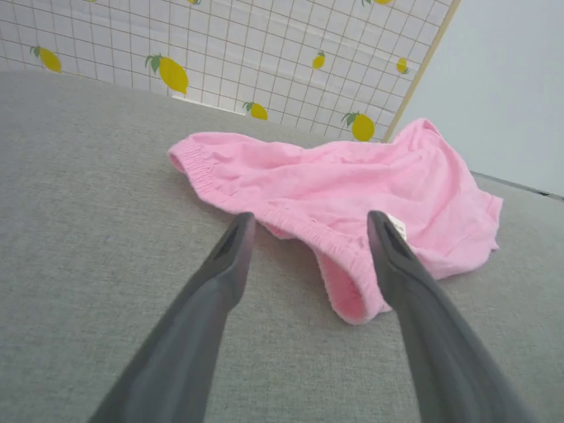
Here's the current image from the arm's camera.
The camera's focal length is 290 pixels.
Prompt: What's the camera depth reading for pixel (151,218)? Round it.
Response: Approximately 8 inches.

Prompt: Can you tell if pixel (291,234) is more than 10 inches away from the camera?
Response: no

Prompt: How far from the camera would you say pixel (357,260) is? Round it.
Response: Pixel (357,260) sits about 6 inches away.

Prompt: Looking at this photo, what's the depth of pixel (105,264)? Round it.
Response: Looks like 7 inches.

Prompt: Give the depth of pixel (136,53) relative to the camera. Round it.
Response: Estimated at 31 inches.

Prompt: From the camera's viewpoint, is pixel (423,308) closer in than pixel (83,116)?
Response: yes

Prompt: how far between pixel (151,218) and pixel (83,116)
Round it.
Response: The distance is about 7 inches.

